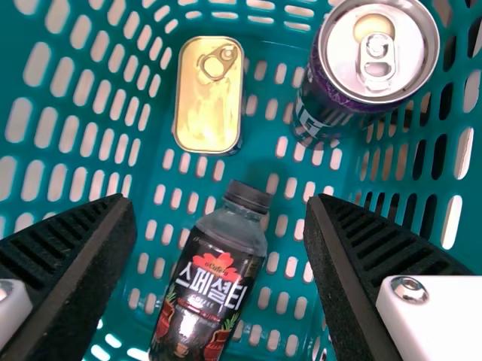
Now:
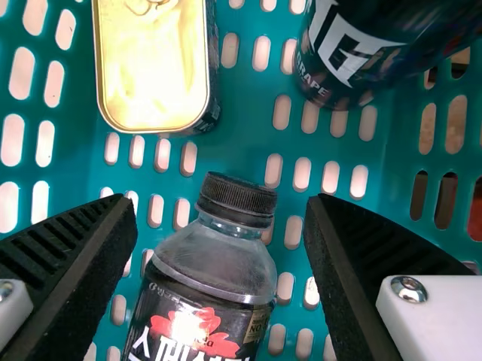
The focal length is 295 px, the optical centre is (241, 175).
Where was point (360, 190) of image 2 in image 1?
hidden
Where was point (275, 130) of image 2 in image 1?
[275, 158]
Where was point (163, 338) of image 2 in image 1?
[199, 268]
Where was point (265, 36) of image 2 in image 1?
[275, 99]
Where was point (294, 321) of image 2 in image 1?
[276, 286]
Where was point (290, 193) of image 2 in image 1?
[281, 199]
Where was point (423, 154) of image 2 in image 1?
[362, 181]
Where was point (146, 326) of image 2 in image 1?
[189, 262]
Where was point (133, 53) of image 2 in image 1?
[198, 106]
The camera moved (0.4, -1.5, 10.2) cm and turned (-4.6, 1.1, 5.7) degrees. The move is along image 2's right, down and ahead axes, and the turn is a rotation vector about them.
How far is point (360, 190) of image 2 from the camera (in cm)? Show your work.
In image 1: hidden, so can't triangulate
Depth by eye ≈ 18.5 cm
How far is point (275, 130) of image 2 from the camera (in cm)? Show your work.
In image 1: (275, 158)
Lens distortion: small
Corrected for the turn = (275, 158) rotated by (4.6, -1.1, -5.7) degrees = (266, 131)
Shift in x = 266 − 275 = -9 px, too small to triangulate
Depth by eye ≈ 18.7 cm
